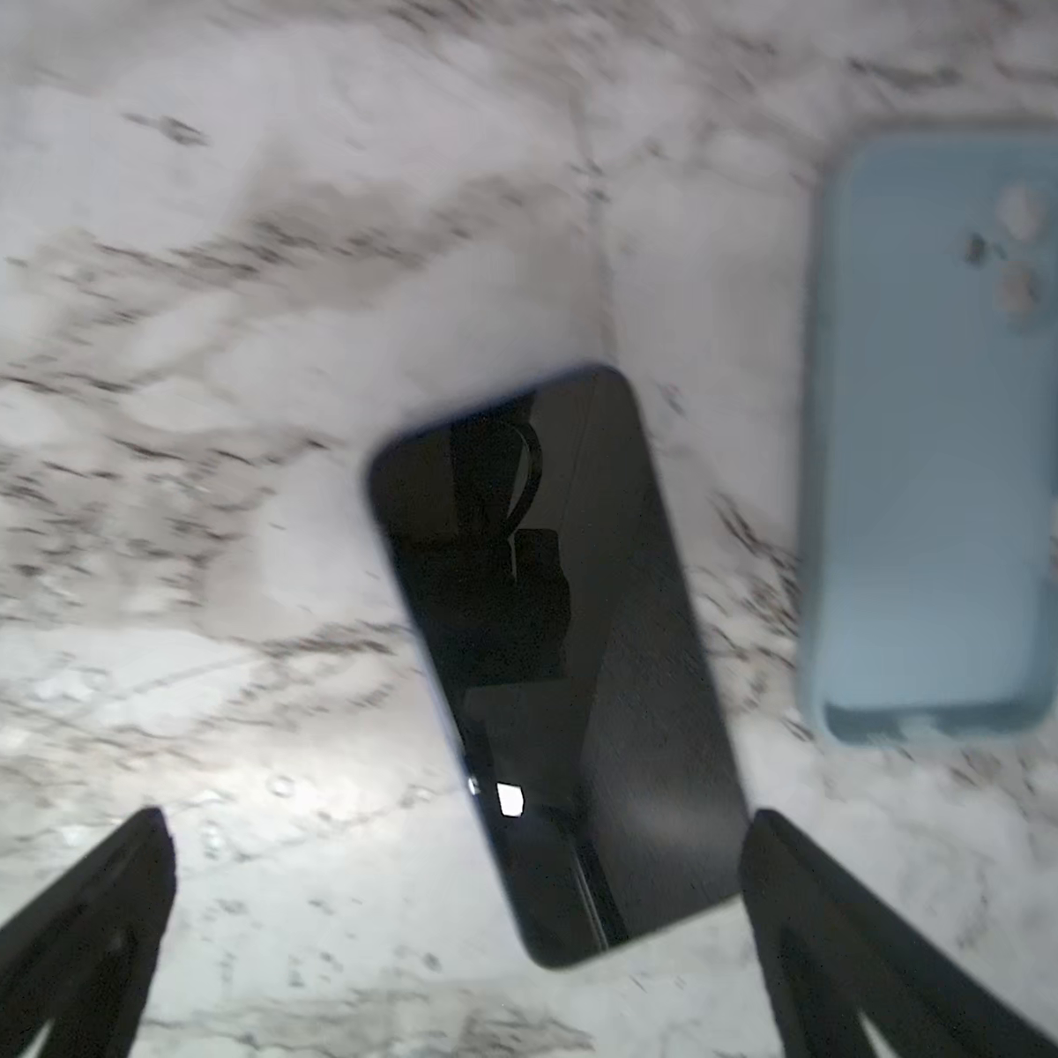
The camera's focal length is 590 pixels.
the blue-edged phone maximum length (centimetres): 15
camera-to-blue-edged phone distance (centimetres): 15
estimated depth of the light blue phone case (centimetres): 16
